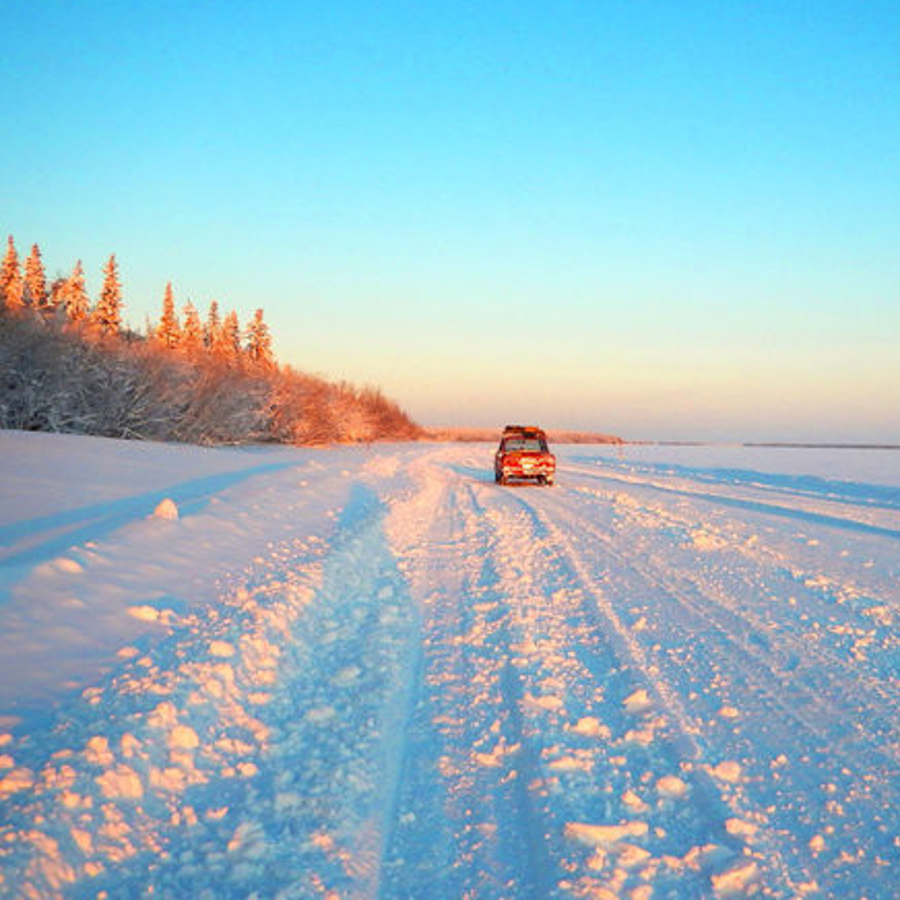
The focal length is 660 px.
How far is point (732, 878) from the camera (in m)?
2.897
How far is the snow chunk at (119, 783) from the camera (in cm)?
356.0
